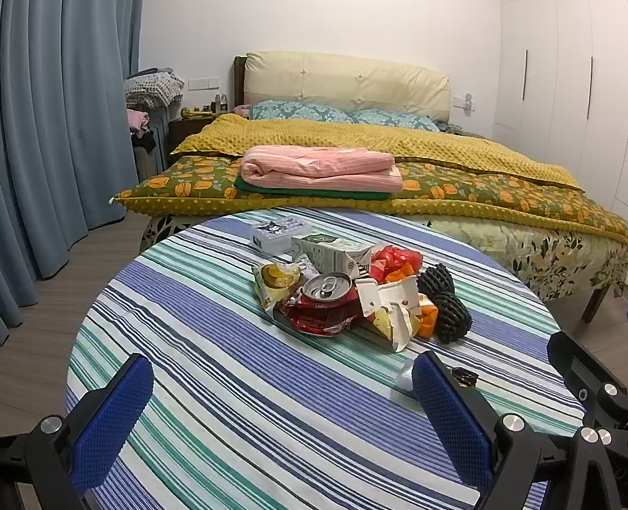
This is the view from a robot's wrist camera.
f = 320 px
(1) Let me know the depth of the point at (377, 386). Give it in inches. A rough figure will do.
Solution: By my estimate, the point at (377, 386) is 12 in from the camera.
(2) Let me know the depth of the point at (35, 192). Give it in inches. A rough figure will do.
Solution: By my estimate, the point at (35, 192) is 38 in from the camera.
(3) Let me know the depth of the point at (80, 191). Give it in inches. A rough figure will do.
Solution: By my estimate, the point at (80, 191) is 55 in from the camera.
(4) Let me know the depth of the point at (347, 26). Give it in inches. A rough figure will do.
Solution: By my estimate, the point at (347, 26) is 83 in from the camera.
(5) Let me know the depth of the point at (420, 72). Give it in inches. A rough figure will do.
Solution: By my estimate, the point at (420, 72) is 87 in from the camera.
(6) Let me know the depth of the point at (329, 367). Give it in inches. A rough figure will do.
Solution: By my estimate, the point at (329, 367) is 12 in from the camera.
